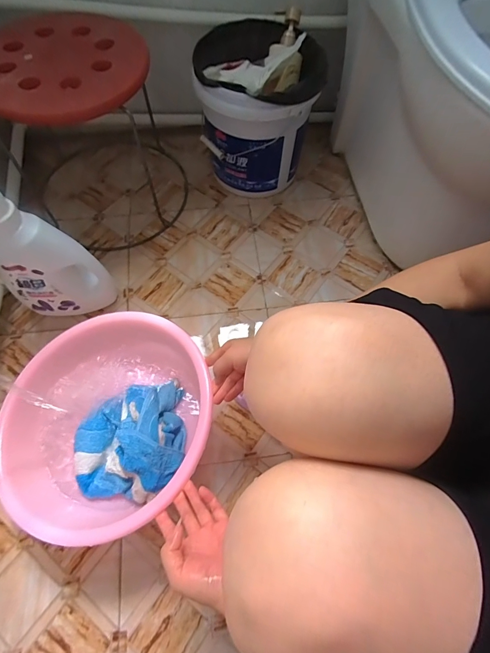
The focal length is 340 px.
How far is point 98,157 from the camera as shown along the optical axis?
36.09 inches

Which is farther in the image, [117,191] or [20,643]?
[117,191]

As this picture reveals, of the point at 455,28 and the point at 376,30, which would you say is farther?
the point at 376,30

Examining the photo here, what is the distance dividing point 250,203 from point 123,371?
20.11 inches

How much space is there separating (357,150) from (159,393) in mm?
719

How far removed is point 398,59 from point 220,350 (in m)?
0.562

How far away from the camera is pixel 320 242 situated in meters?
0.799

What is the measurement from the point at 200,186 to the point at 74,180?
1.070ft

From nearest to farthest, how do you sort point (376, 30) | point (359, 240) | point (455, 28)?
point (455, 28) → point (376, 30) → point (359, 240)

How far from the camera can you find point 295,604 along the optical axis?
154 mm

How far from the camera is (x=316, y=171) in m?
0.897

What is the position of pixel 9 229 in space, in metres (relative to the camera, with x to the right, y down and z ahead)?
(-0.356, -0.146, 0.510)

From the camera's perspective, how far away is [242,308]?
731 mm

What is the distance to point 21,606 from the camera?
505mm

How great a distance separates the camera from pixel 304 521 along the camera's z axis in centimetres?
16.6

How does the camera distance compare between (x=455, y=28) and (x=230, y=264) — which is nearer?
(x=455, y=28)

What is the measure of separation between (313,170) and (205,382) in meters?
0.680

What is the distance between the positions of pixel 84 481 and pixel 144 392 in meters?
0.163

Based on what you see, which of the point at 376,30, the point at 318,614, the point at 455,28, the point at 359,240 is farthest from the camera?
the point at 359,240

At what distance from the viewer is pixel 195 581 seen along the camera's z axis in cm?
33.4

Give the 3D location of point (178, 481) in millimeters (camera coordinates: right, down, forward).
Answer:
(-90, 207, 450)

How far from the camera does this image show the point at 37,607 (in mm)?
503

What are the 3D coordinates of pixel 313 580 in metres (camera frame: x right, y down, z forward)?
(0.032, 0.117, 0.154)
